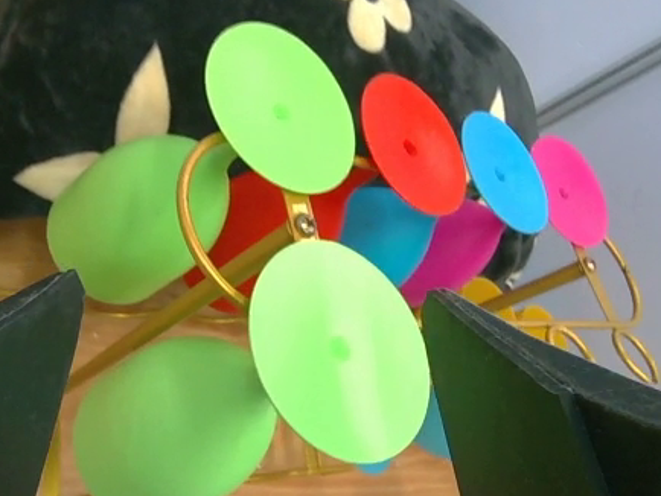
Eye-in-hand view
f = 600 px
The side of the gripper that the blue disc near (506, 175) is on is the right.
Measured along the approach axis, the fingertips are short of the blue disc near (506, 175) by 0.158 m.
